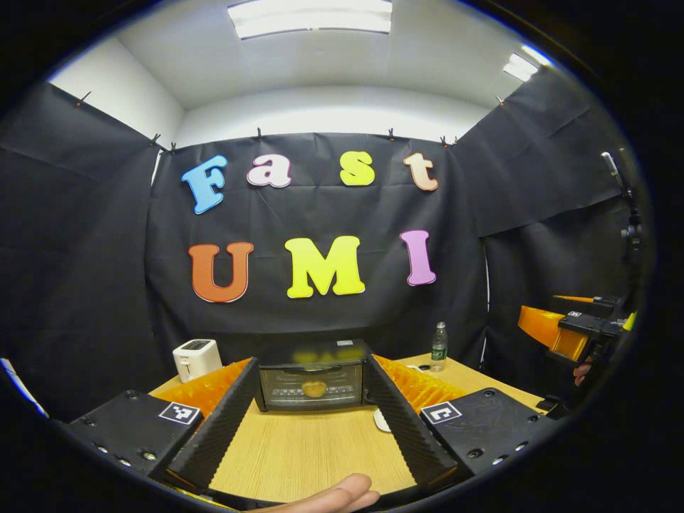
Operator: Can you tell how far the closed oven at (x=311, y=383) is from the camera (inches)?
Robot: 18.8 inches
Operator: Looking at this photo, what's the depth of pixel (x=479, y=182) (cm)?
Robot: 108.9 centimeters
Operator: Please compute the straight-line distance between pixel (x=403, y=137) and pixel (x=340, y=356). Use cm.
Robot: 135.1 centimeters
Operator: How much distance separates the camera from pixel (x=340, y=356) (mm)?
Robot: 547 millimeters
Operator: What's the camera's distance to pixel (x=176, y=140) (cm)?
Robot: 111.8 centimeters
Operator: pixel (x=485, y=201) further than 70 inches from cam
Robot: no
